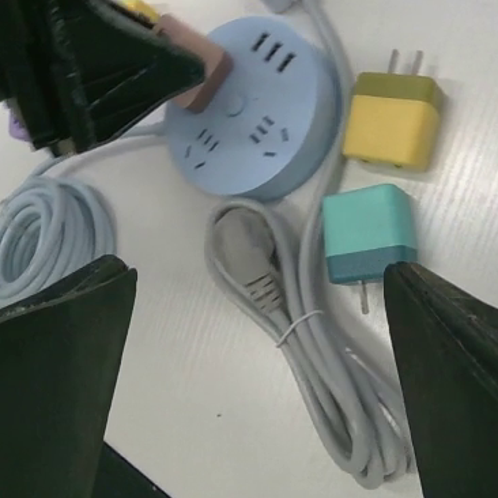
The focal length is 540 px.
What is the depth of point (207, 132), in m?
0.317
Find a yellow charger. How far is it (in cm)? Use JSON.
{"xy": [392, 128], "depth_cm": 26.1}
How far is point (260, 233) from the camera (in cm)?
30.0
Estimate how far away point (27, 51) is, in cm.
21.1
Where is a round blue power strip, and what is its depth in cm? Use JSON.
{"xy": [261, 138], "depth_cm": 29.7}
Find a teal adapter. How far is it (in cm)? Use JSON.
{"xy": [368, 221], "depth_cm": 25.9}
